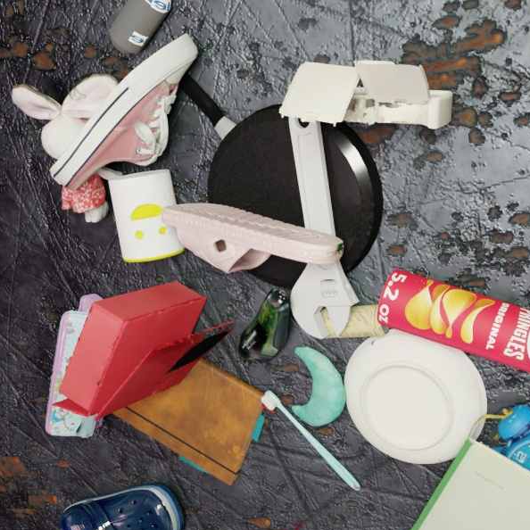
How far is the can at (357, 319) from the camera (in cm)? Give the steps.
Opposite edges: (322, 319), (377, 313)
Actual span parallel to the image plane ≈ 6.7 cm
Span in the image = √((377 - 322)² + (319 - 313)²) = 55 px
Focal length ≈ 820 px
Distance from the camera = focal length · actual span / span in the image = 820 · 6.7 / 55 = 99.9 cm
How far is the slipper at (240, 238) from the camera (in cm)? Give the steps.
Opposite edges: (162, 210), (339, 260)
Actual span parallel to the image plane ≈ 21.3 cm
Span in the image = √((339 - 162)² + (260 - 210)²) = 184 px
Distance from the camera = focal length · actual span / span in the image = 820 · 21.3 / 184 = 94.9 cm
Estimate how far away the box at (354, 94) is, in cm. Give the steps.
Opposite edges: (287, 88), (452, 97)
Actual span parallel to the image plane ≈ 16.4 cm
Span in the image = √((452 - 287)² + (97 - 88)²) = 165 px
Distance from the camera = focal length · actual span / span in the image = 820 · 16.4 / 165 = 81.5 cm
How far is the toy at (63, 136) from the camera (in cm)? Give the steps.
Opposite edges: (90, 75), (90, 222)
Actual span parallel to the image plane ≈ 19.3 cm
Span in the image = 222 - 75 = 147 px
Distance from the camera = focal length · actual span / span in the image = 820 · 19.3 / 147 = 107.7 cm
